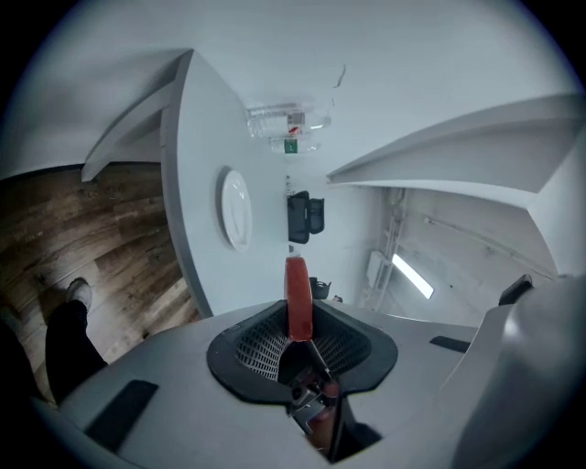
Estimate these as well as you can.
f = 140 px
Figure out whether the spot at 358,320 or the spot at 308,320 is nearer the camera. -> The spot at 358,320.
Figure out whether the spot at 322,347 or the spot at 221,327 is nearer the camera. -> The spot at 221,327.
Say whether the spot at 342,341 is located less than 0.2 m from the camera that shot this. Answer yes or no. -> Yes.
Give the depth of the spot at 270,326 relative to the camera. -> Approx. 0.08 m.
